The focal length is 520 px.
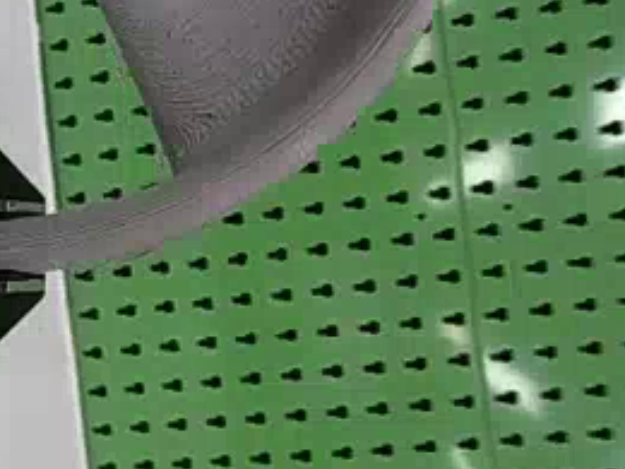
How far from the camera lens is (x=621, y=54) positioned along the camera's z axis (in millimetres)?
635

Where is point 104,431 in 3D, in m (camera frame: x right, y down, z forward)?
(-0.267, 0.254, 0.633)

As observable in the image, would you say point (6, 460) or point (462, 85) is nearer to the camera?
point (6, 460)

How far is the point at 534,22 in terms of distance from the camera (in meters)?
0.635

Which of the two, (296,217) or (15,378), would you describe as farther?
(296,217)

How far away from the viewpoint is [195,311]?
2.072 feet

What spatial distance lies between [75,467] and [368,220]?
1.539 feet

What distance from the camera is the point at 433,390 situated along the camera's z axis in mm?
630

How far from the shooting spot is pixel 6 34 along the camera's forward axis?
56.0 cm

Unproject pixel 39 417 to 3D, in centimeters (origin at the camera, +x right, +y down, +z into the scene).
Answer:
(-30.3, 20.3, 53.9)

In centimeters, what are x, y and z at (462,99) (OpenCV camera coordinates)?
(17.3, -15.8, 63.4)

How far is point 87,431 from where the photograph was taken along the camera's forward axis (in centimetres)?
62.9

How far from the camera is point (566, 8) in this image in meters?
0.635

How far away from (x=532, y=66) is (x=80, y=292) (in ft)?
2.001

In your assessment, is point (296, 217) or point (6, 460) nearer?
point (6, 460)

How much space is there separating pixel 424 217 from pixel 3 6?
21.49 inches

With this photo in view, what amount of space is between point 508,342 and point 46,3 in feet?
2.325

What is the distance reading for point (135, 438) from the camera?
0.629 meters

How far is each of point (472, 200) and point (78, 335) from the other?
512mm

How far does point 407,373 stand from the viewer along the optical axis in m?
0.630

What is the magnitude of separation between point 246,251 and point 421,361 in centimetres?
24.9
